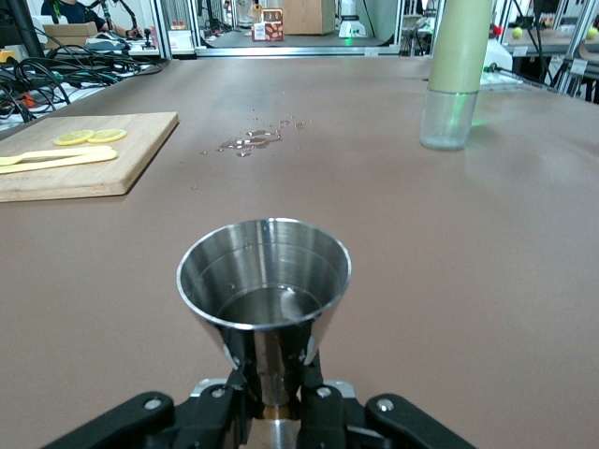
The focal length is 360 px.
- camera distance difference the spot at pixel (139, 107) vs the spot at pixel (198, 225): 45.5cm
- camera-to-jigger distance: 13.2cm
